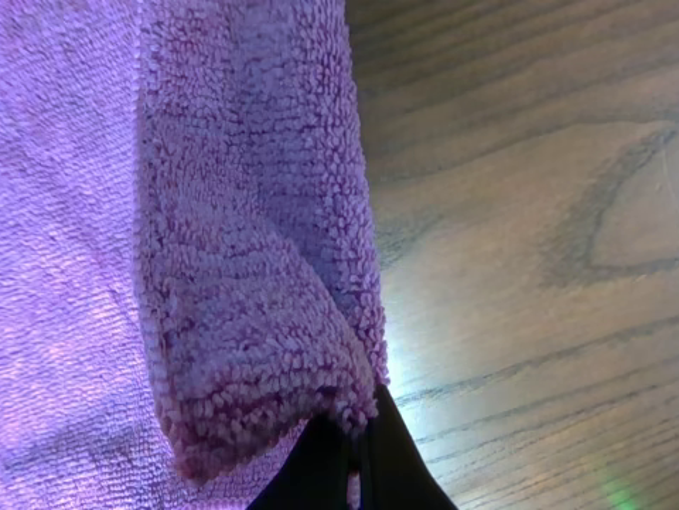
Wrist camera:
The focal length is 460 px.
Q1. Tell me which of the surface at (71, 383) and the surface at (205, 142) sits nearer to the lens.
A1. It looks like the surface at (205, 142) is nearer.

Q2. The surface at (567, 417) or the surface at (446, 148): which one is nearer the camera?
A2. It looks like the surface at (446, 148) is nearer.

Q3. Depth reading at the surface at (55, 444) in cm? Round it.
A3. Roughly 15 cm from the viewpoint.

